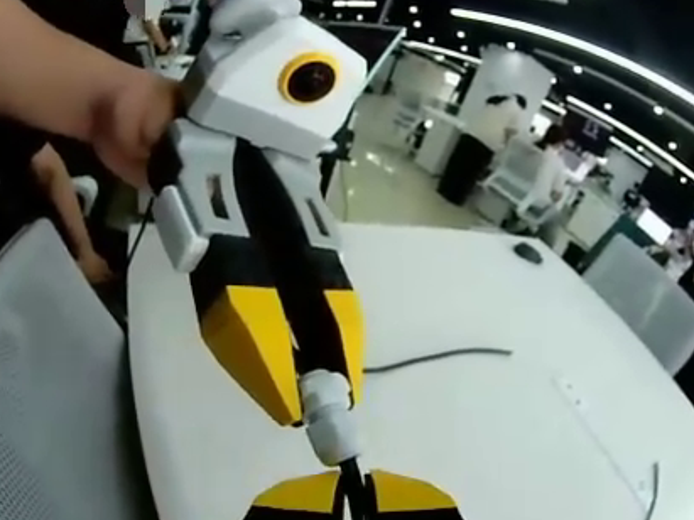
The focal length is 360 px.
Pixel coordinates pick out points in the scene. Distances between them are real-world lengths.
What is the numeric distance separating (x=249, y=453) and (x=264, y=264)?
0.23 meters

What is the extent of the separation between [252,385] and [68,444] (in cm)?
21.0

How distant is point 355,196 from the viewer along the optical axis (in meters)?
2.92

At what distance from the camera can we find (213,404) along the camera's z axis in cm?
30.5

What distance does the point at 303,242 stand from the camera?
0.15m

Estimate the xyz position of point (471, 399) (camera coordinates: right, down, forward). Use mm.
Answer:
(162, 176, 414)

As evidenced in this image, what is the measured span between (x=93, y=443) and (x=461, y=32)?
21.511 ft

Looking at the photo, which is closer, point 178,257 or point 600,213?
point 178,257

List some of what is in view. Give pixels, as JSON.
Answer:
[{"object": "white mesh chair", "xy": [4, 453]}]

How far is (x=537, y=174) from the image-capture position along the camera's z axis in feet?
8.44

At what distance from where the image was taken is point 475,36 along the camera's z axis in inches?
189.77

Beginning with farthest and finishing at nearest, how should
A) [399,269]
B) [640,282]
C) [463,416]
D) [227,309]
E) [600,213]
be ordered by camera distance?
[600,213] > [640,282] > [399,269] > [463,416] > [227,309]

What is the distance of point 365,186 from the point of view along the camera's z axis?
317.2 cm

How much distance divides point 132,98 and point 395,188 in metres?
3.34

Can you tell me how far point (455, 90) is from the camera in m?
5.04

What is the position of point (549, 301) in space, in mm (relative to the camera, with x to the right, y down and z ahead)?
(481, 87, 748)

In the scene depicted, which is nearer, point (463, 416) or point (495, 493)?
point (495, 493)

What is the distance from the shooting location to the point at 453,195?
3534 millimetres
